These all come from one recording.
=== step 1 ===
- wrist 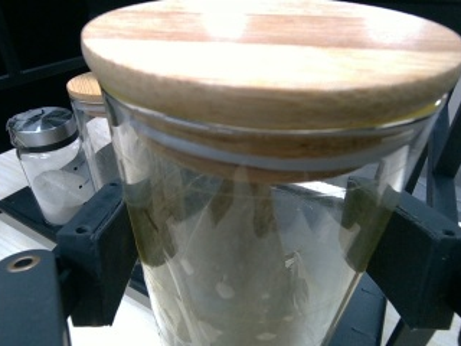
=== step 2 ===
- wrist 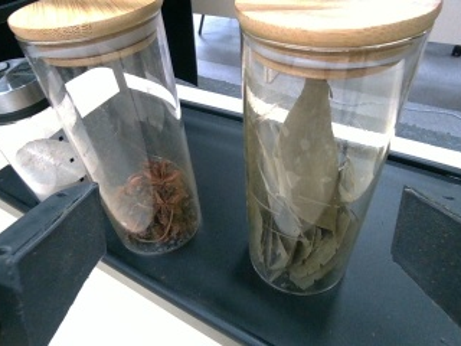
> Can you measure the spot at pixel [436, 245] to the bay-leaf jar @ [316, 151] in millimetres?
55 mm.
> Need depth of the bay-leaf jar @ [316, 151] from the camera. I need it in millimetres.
121 mm.
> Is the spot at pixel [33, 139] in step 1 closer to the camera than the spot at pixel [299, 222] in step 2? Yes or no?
No.
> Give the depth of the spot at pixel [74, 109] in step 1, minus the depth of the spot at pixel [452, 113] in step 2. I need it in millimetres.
-1302 mm.
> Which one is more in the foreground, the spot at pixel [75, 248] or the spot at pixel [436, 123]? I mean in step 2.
The spot at pixel [75, 248].
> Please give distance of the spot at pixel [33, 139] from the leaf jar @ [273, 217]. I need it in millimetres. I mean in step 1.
272 mm.
